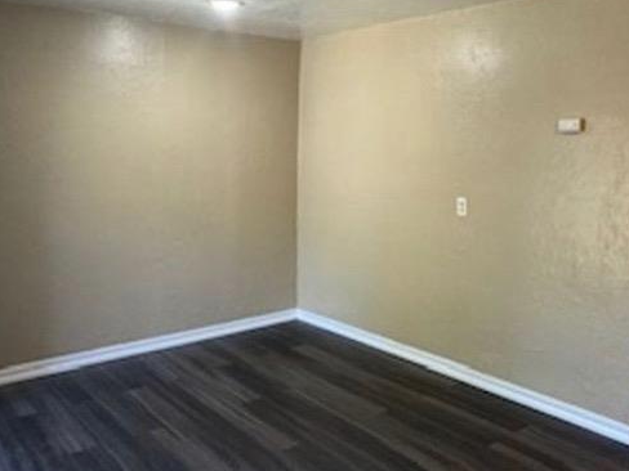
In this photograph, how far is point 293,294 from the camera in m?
5.58

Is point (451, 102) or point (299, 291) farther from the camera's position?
point (299, 291)

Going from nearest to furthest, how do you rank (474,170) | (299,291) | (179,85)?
(474,170) → (179,85) → (299,291)

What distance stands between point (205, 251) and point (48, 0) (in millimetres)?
2048

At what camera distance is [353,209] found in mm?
4929

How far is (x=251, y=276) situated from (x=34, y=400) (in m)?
1.85

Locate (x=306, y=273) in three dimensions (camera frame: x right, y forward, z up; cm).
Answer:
(-4, 548, -30)

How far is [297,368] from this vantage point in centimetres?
440

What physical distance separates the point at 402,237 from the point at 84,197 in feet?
7.17

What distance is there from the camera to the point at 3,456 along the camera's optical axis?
332cm

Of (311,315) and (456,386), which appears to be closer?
(456,386)

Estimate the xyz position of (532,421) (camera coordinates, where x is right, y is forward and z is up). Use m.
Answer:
(1.23, 3.57, -1.02)

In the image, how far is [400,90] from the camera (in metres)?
4.39

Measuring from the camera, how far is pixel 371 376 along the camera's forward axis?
14.0 ft

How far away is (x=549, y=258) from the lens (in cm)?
356

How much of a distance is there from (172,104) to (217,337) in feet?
5.95

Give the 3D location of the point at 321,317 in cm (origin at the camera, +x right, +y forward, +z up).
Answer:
(8, 536, -66)

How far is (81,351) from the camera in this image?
453 centimetres

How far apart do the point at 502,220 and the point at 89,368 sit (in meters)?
2.88

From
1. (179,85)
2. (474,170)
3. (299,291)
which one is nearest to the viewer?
(474,170)

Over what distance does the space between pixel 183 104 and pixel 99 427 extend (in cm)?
229

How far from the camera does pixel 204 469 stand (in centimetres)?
312
